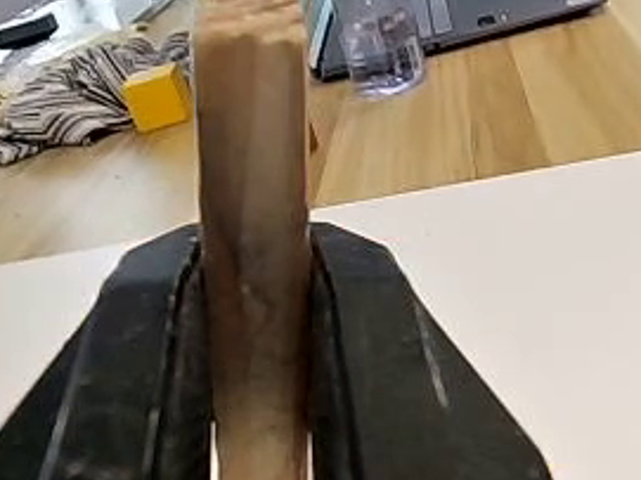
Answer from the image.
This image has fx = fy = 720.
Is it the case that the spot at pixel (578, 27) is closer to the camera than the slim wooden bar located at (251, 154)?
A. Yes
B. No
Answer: B
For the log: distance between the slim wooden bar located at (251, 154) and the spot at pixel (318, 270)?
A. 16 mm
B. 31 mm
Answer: A
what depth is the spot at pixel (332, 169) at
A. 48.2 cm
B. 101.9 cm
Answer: A
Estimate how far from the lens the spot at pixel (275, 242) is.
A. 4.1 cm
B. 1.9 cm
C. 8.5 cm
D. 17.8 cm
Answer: C
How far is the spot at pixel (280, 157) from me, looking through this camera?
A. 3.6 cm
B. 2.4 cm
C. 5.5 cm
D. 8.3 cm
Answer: D
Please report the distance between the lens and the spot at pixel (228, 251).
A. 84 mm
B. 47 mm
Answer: A
